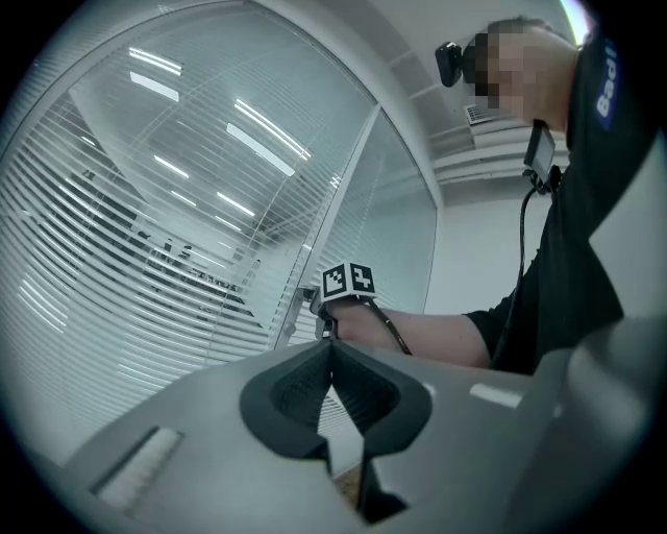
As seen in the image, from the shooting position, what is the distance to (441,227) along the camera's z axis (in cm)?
121.2

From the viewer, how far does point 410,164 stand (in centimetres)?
88.4

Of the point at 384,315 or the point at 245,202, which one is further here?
the point at 245,202

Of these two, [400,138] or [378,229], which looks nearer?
[378,229]

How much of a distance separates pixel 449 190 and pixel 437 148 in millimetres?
461

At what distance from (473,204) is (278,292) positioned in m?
1.742

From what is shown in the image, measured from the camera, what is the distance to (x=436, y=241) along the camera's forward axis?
1.123m

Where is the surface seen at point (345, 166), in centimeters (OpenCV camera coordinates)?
(4.2, -36.5, 52.3)

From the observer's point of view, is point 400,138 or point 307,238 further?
point 400,138

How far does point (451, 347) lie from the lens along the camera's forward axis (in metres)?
0.188

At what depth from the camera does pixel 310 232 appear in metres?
0.453

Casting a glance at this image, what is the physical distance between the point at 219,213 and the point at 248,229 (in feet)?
0.256

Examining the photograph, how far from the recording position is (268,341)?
376 mm

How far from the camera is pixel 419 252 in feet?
3.035

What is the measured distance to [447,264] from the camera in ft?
3.462

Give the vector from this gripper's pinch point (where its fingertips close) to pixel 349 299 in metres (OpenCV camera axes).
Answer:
(0.019, 0.007, 0.160)

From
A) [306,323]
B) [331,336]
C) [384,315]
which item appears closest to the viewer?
[384,315]

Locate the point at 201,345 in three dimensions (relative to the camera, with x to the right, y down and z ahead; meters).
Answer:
(-0.299, 0.182, 0.270)

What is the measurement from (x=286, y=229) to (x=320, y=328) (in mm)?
267

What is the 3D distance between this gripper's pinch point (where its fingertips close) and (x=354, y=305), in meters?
0.159

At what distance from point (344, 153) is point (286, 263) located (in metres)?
0.466

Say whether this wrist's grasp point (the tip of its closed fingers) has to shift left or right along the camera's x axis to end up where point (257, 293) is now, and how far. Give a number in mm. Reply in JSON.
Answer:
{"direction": "left", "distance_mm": 197}

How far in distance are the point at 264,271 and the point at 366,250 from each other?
0.383 metres

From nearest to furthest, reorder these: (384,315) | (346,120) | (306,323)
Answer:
(384,315) → (306,323) → (346,120)

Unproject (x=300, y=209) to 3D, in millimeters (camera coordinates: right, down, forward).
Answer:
(-96, -162, 431)

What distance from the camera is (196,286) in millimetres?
274

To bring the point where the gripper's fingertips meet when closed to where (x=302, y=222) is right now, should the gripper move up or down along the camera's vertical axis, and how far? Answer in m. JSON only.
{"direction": "up", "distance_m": 0.176}
